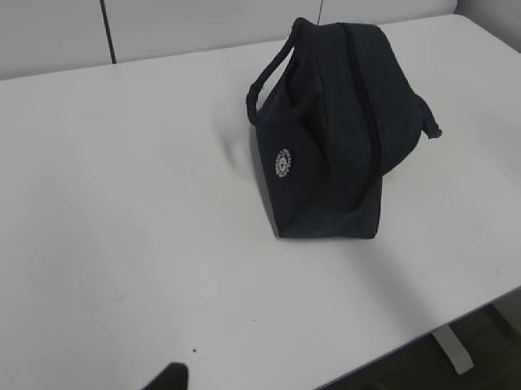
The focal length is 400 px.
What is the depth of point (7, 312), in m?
0.375
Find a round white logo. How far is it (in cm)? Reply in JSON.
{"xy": [283, 162], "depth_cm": 44.0}
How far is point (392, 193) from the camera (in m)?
0.509
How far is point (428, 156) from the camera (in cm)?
56.1
